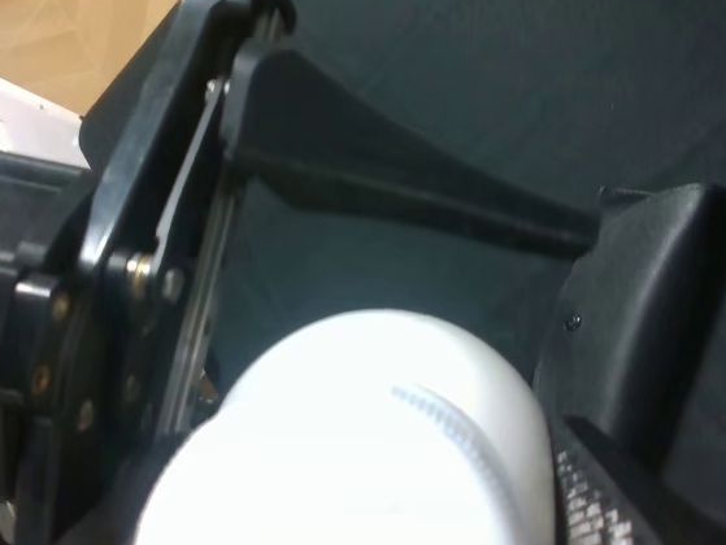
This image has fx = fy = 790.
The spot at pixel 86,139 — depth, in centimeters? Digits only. 70.9
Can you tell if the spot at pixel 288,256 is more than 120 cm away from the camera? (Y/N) N.
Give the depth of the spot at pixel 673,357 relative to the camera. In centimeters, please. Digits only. 40.2
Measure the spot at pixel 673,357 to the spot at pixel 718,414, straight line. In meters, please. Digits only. 0.037
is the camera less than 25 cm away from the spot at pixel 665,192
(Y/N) N.
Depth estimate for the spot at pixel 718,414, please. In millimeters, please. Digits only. 404
